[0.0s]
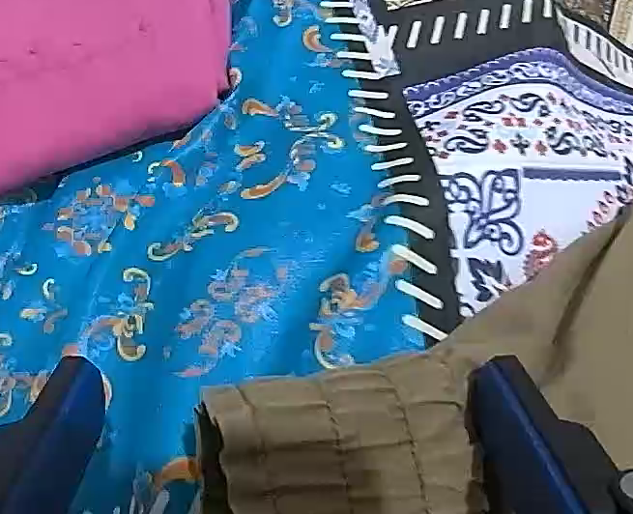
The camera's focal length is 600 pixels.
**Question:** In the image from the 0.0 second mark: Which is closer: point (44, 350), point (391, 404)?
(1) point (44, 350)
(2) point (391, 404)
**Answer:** (2)

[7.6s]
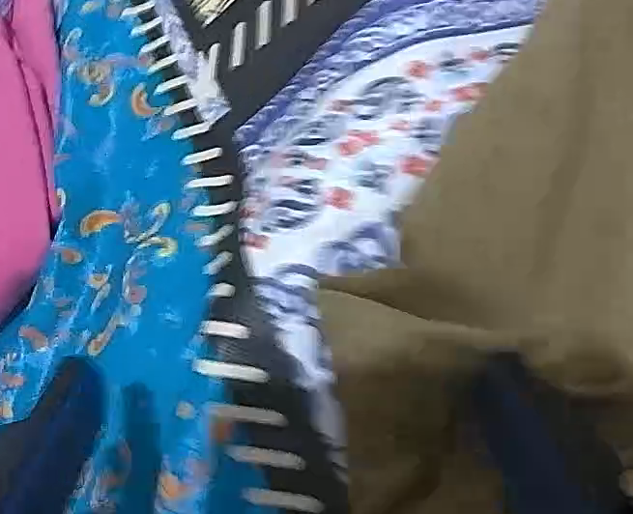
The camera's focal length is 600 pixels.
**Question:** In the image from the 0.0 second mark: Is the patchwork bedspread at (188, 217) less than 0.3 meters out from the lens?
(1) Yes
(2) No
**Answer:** (1)

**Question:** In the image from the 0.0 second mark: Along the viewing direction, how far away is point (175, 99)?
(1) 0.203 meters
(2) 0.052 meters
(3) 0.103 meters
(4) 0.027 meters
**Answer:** (1)

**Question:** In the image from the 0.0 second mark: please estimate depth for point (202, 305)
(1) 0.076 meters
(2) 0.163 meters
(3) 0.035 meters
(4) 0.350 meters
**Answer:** (2)

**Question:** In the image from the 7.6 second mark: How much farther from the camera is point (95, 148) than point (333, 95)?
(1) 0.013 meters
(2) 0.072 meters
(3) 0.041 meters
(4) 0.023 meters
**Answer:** (3)

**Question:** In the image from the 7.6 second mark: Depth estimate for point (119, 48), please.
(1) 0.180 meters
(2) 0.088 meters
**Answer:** (1)

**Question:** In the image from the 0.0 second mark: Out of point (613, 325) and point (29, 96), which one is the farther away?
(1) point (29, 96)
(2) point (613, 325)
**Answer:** (1)

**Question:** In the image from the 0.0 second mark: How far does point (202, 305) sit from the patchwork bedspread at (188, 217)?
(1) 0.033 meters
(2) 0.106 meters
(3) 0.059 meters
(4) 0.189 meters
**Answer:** (1)

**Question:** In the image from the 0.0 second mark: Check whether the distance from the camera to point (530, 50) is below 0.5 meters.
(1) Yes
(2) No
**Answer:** (1)

